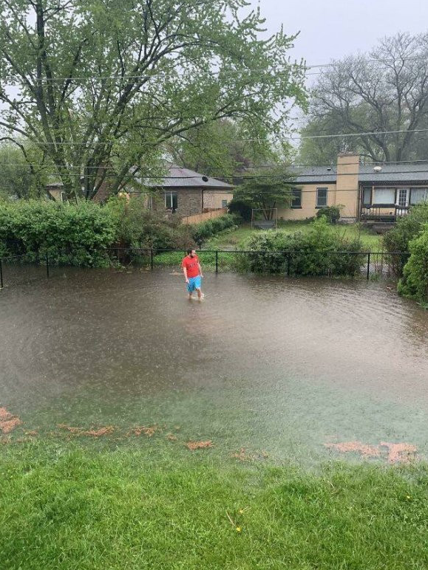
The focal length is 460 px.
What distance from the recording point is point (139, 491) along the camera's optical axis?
167 inches

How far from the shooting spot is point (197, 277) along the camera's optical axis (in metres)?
13.6

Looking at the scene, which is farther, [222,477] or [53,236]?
[53,236]

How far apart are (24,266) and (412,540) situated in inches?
785

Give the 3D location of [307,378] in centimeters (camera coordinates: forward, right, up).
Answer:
(777, 158, -157)

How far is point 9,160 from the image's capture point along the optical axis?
33180 mm

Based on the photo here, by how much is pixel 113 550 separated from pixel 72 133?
2225 cm

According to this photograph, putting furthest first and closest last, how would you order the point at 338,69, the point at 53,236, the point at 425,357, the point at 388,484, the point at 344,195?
1. the point at 338,69
2. the point at 344,195
3. the point at 53,236
4. the point at 425,357
5. the point at 388,484

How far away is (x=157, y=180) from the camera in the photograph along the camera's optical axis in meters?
25.6

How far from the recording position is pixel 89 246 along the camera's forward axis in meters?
20.1

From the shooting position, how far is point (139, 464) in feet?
16.2

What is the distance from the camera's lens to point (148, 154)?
2287 centimetres

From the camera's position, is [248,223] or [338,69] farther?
[338,69]

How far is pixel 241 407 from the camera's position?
662 centimetres

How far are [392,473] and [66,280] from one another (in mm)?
15168

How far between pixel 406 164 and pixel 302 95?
2118cm

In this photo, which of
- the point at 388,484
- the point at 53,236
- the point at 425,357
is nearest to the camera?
the point at 388,484

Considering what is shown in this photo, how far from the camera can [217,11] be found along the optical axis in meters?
21.3

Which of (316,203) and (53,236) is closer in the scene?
(53,236)

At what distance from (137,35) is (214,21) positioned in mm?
3564

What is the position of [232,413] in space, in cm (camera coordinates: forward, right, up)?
(641, 26, -178)

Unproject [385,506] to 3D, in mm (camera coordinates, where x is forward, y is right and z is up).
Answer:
(4061, 1506, -1952)

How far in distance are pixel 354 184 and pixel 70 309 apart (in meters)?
26.4
